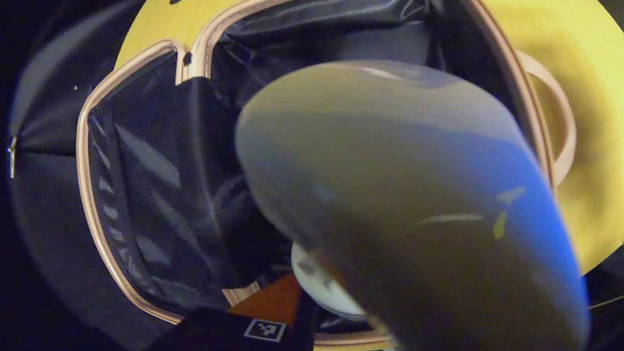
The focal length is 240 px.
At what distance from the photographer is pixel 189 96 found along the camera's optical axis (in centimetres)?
16.2

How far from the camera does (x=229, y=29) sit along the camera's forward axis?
6.62 inches

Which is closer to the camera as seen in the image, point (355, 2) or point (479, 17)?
point (479, 17)

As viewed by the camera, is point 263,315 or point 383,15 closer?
point 263,315

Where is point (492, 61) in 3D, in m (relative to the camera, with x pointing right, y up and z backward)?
(0.125, 0.093, -0.114)

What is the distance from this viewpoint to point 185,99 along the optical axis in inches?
6.41

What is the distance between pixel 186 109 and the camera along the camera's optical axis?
6.45 inches

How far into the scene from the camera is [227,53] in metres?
0.185

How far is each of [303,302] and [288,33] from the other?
0.235 metres

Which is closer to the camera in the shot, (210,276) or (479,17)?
(479,17)

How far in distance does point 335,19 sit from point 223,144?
15.4cm

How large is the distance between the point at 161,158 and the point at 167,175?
0.059 ft

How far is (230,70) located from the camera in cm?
19.0

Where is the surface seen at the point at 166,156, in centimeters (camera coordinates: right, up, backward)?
(-13.0, 1.5, -17.9)

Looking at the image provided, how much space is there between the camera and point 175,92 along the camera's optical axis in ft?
0.541

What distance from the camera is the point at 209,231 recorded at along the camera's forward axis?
16.7 cm

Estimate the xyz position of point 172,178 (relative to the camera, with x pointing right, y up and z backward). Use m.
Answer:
(-0.123, -0.005, -0.180)

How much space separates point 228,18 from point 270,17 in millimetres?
40

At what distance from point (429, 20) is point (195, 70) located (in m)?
0.217

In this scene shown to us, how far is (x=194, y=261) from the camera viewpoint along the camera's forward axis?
0.182 m
